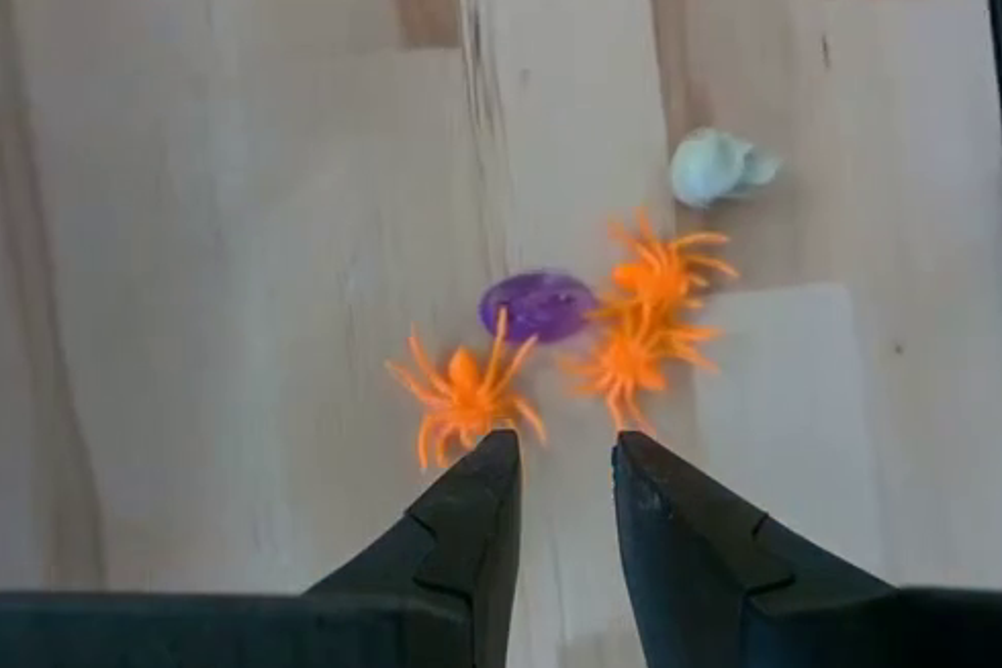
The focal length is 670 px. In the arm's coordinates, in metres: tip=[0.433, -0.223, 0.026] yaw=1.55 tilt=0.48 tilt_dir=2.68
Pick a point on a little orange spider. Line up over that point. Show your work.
Little orange spider: pixel (471, 403)
Going straight down, the gripper lands at: (532, 453)
Offset right in the image ~ -0.013 m
Offset up in the image ~ 0.011 m
Image right, in the arm's axes = (cos(yaw), sin(yaw)) = (cos(1.55), sin(1.55)) = (0.021, 1.000)
Image up, in the arm's axes = (-sin(yaw), cos(yaw)) = (-1.000, 0.021)
Move = offset right * image right + offset up * image up = -0.013 * (0.021, 1.000) + 0.011 * (-1.000, 0.021) = (-0.011, -0.013) m
Target = tip + move = (0.433, -0.223) + (-0.011, -0.013) = (0.422, -0.236) m
Distance to move = sqrt((-0.011)**2 + (-0.013)**2) = 0.017 m
Lined up already (within 0.02 m)? 0.017 < 0.02, so yes
